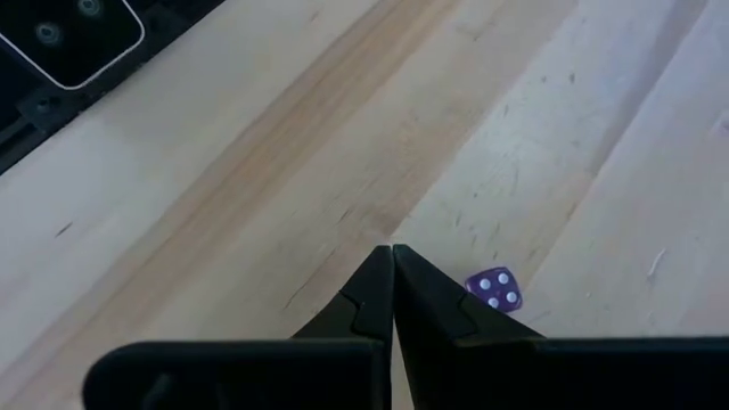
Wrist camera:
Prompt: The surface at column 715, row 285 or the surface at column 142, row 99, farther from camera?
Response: The surface at column 142, row 99.

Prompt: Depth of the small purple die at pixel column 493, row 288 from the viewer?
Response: 113 millimetres.

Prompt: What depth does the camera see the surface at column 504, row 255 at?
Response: 128 millimetres.

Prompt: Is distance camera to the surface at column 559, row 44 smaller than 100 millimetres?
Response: No.

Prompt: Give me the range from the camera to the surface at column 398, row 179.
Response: 142 millimetres.

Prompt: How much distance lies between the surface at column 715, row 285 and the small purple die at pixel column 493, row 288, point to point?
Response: 76 millimetres.

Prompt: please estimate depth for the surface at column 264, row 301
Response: 125 millimetres.

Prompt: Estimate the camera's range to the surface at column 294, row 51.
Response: 170 millimetres.

